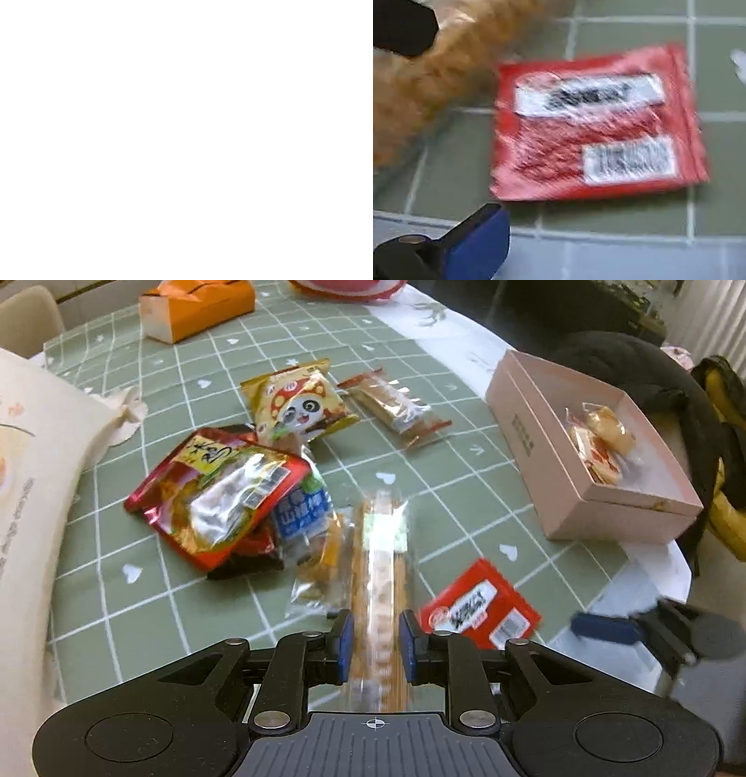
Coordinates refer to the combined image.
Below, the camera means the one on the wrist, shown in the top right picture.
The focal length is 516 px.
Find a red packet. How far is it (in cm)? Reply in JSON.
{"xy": [594, 122], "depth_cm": 18.1}
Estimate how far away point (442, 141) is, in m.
0.187
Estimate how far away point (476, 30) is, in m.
0.189
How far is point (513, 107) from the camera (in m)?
0.186
